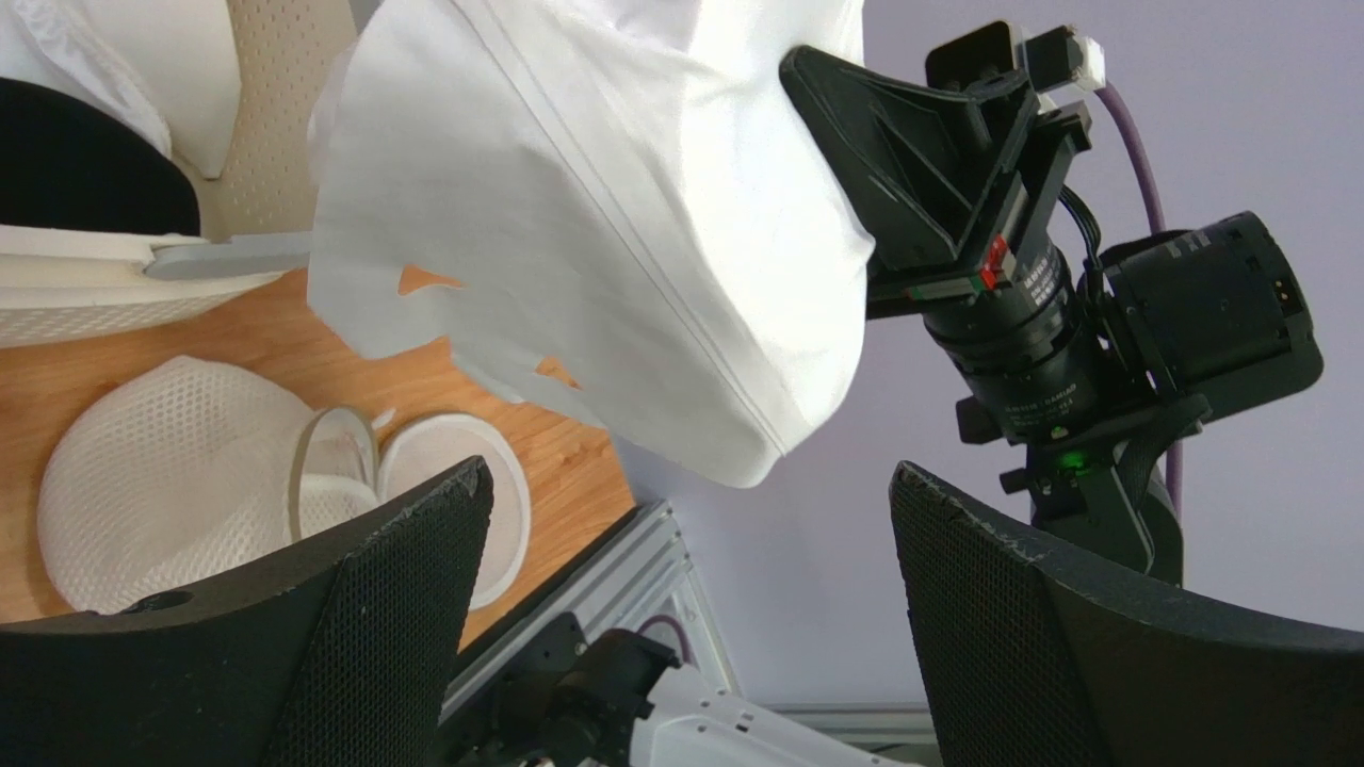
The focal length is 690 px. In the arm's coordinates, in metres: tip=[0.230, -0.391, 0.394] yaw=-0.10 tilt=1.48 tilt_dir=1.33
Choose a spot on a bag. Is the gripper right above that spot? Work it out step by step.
Bag: pixel (642, 195)
Where the gripper would land: (26, 640)
Gap right in the image ≈ -0.034 m (as if seen from straight overhead; perspective puts the point's pixel right of the landing spot)
Gap up in the image ≈ 0.049 m
Image right, in the arm's axes = (cos(yaw), sin(yaw)) = (cos(-0.10), sin(-0.10)) = (0.995, -0.100)
Image up, in the arm's axes = (-sin(yaw), cos(yaw)) = (0.100, 0.995)
Move = gap right · image right + gap up · image up = -0.034 · (0.995, -0.100) + 0.049 · (0.100, 0.995) = (-0.029, 0.052) m
Target = tip + move = (0.230, -0.391) + (-0.029, 0.052) = (0.201, -0.339) m
Distance to move = √((-0.029)² + 0.052²) = 0.060 m
Lined up (within 0.02 m)? 0.060 ≥ 0.02, so no
